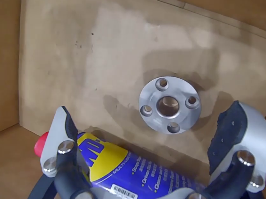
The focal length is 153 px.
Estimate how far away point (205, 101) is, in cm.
15.0
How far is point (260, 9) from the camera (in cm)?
8.5
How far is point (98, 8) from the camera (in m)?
0.147
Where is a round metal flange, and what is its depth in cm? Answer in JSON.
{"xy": [169, 105], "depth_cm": 14.0}
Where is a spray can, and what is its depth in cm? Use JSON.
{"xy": [140, 170], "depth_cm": 15.1}
